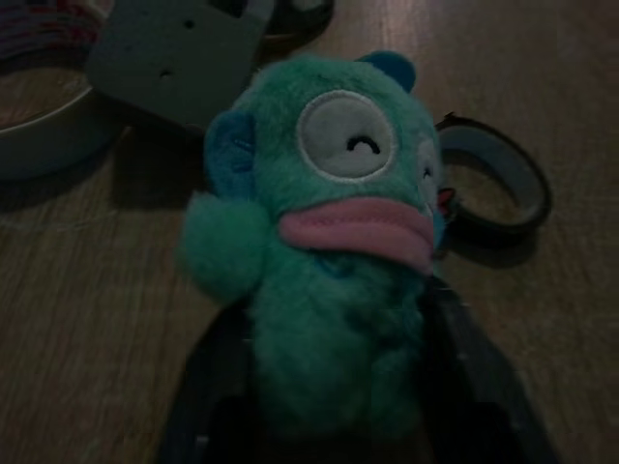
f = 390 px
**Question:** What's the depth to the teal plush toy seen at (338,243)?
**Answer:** Somewhere near 7.6 cm.

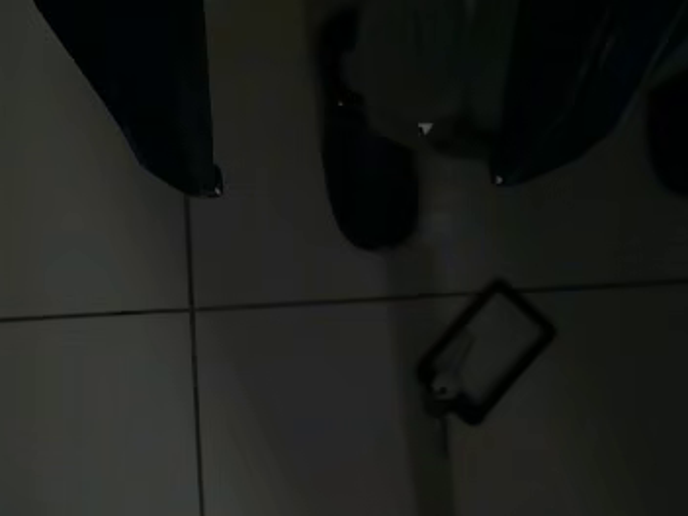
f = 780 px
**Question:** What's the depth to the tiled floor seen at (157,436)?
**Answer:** Somewhere near 60.9 cm.

